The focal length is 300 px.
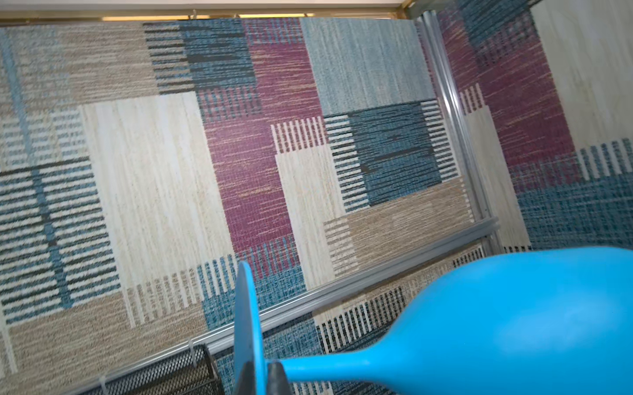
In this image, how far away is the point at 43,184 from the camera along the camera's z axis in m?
0.402

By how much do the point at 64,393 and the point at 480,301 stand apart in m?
0.536

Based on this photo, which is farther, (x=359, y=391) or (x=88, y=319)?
(x=359, y=391)

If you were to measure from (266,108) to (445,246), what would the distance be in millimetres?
518

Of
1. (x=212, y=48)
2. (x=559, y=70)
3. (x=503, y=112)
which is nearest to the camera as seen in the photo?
(x=212, y=48)

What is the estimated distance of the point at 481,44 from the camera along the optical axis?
0.834m

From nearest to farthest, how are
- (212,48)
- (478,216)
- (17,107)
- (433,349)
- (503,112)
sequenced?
1. (433,349)
2. (17,107)
3. (212,48)
4. (503,112)
5. (478,216)

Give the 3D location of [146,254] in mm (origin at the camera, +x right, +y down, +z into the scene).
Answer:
(-294, 91, 466)

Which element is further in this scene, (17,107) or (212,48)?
(212,48)

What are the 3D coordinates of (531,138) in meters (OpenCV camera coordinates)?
(0.486, -0.126, 0.797)

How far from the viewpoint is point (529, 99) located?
78.4cm

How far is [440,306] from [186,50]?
0.597 metres

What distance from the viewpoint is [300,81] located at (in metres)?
0.671

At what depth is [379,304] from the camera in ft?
2.357

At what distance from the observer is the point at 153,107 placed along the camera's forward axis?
0.500 metres

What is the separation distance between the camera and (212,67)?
0.566 metres

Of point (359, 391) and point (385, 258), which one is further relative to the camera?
point (385, 258)

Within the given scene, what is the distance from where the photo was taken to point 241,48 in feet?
1.977

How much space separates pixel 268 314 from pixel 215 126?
1.134ft

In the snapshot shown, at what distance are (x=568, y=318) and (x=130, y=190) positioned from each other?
21.15 inches

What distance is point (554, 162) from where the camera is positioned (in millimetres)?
773

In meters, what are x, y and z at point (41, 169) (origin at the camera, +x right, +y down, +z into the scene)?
(-0.435, -0.043, 0.403)

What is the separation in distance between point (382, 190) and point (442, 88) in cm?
35.7
